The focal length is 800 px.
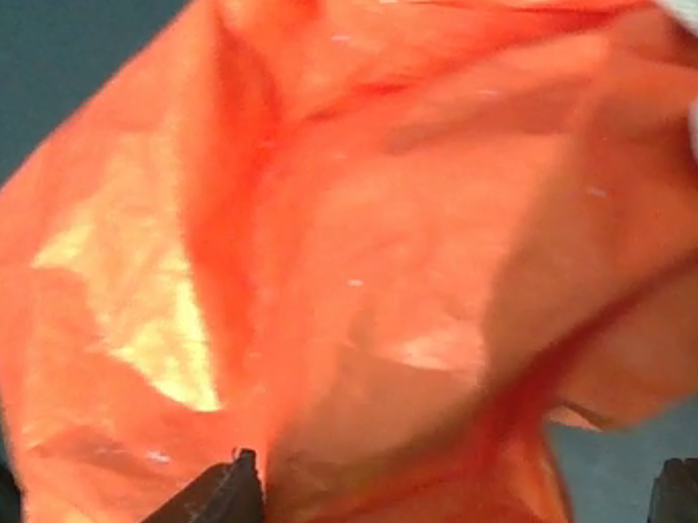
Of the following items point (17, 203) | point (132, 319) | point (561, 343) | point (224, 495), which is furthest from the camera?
point (17, 203)

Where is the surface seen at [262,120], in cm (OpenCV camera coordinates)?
(-1.4, -2.3, 13.4)

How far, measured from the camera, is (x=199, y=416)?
0.416 feet

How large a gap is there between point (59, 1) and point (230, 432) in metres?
0.151

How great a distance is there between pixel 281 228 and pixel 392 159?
2.3 cm

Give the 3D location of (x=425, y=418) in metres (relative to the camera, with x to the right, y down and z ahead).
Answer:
(0.009, 0.019, 0.097)

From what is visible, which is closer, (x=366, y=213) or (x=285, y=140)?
(x=366, y=213)

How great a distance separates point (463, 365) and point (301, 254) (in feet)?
0.099

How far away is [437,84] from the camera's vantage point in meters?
0.119

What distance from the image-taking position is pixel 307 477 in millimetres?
96

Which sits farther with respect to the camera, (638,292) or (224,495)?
(638,292)

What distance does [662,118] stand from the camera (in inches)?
4.59

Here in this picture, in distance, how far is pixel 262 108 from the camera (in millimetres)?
133

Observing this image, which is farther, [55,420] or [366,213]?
[55,420]

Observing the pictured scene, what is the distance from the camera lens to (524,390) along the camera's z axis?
0.103 meters

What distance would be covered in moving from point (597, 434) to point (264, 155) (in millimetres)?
89

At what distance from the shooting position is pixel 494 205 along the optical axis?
0.338ft

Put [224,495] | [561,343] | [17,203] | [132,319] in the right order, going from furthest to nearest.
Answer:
[17,203] → [132,319] → [561,343] → [224,495]

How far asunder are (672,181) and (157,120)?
3.23 inches

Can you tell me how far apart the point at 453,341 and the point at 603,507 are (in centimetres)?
8.6

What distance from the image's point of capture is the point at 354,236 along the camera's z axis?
0.356 feet

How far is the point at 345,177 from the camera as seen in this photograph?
0.377 feet

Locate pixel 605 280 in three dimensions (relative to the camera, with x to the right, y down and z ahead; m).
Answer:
(0.035, 0.003, 0.106)
